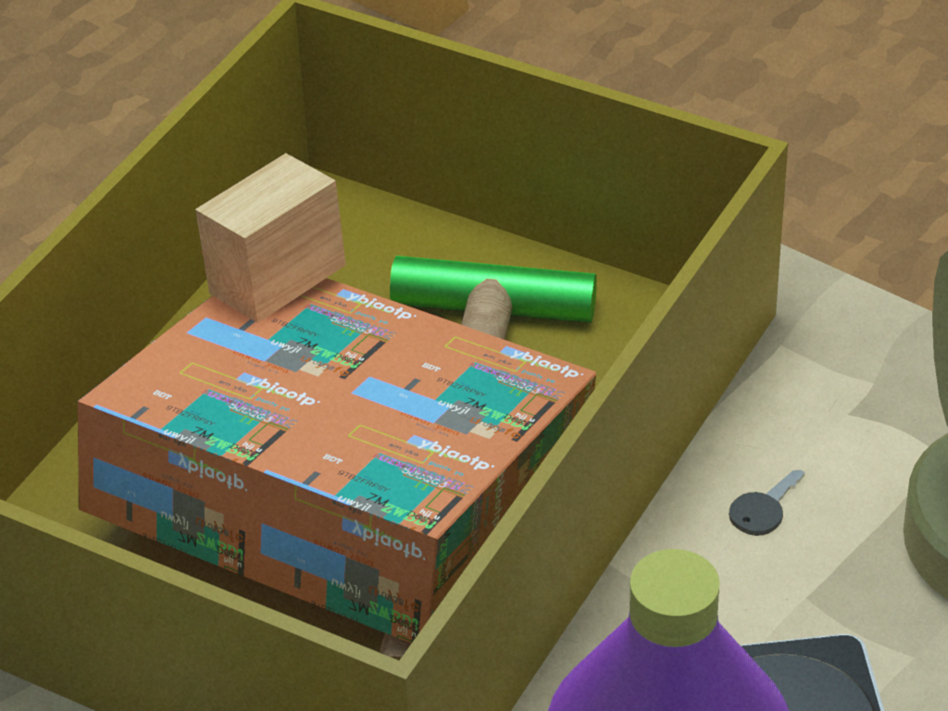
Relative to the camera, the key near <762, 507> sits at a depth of 1.3 m.
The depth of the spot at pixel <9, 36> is 3.0 m.
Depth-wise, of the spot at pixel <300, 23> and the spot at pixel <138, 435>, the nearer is the spot at pixel <138, 435>.
